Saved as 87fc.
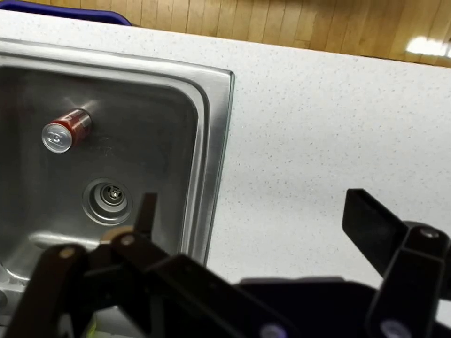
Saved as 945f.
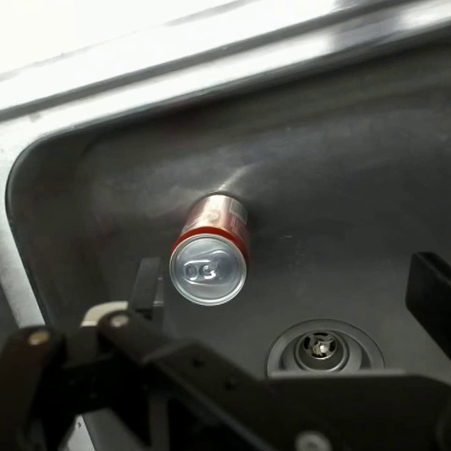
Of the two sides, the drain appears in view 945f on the right.
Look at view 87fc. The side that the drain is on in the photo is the left.
